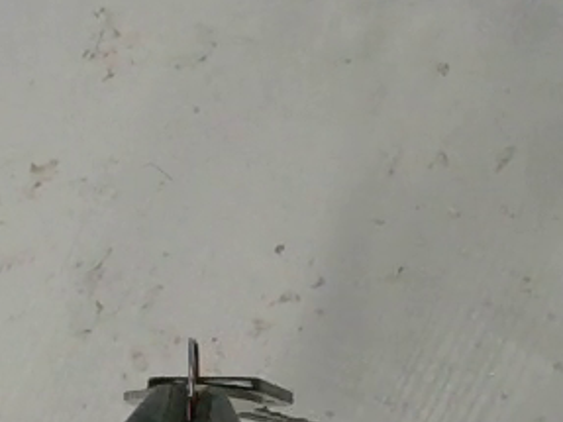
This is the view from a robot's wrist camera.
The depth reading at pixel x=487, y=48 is 34.0 cm.
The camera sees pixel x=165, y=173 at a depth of 37.5 cm.
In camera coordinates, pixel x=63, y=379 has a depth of 36.4 cm.
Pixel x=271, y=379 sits 33.2 cm from the camera.
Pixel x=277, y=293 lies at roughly 34.1 cm from the camera.
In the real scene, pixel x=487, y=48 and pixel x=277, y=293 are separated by 12.4 cm, point to point.
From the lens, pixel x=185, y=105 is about 38.1 cm away.
